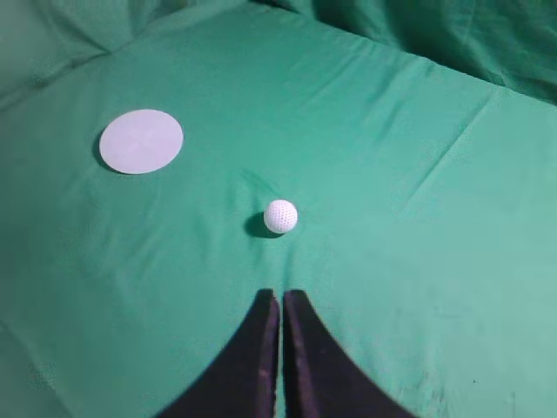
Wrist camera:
> Give me the direct distance from the spot at (22, 271) to the spot at (479, 333). Use inches.
20.3 inches
> How far from the camera would you say the spot at (22, 271) is, in inches?
20.5 inches
> Tell me the distance from the camera to the spot at (479, 333). Use inches.
16.4 inches
> What distance is the spot at (375, 192) from the camera at, in inches?
21.3 inches
> Estimate depth: the spot at (461, 124). Use inches.
23.7 inches
